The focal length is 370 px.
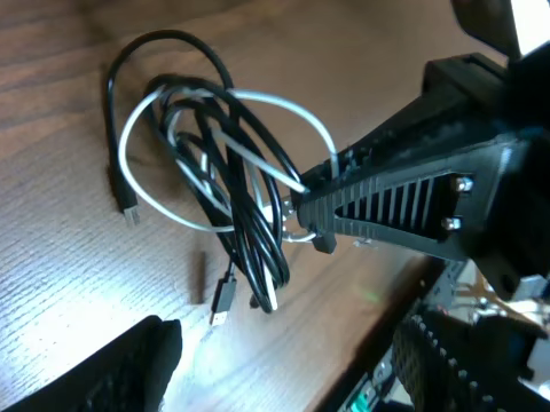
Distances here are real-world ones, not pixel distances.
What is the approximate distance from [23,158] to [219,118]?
0.446 feet

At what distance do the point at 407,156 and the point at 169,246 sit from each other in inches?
7.88

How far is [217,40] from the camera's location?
0.924ft

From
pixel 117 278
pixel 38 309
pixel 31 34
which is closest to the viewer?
pixel 31 34

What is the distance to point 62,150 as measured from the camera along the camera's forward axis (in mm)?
229

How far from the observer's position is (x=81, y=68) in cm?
22.9

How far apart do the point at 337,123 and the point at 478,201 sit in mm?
251

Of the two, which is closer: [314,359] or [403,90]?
[314,359]

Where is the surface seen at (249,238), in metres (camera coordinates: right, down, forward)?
(-0.011, 0.015, 0.167)

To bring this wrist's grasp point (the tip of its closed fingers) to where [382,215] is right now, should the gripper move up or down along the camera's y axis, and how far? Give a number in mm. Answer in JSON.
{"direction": "up", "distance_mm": 30}

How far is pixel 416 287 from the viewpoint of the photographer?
1.692ft

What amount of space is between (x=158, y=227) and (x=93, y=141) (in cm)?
7.3

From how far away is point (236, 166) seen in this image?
159 millimetres

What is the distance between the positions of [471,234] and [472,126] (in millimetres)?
45

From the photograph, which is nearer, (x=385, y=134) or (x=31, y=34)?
(x=385, y=134)

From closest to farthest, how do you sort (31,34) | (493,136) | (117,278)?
(493,136), (31,34), (117,278)

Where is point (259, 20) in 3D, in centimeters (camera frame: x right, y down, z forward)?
(-1.2, -15.1, 30.2)

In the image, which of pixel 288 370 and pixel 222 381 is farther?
pixel 288 370

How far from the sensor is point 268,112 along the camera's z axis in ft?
1.053

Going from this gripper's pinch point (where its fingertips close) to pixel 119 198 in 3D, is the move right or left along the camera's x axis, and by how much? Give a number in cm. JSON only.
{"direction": "left", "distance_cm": 10.7}

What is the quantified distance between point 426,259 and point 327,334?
212 mm

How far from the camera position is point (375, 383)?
43.6cm

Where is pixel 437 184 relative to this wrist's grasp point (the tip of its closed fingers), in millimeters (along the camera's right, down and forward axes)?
(60, -42, 46)

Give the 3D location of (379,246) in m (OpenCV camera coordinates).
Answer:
(0.129, 0.050, 0.453)

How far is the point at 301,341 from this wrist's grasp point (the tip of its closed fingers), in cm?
31.6

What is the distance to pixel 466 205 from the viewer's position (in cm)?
14.0

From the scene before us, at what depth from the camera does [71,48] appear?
0.225 m
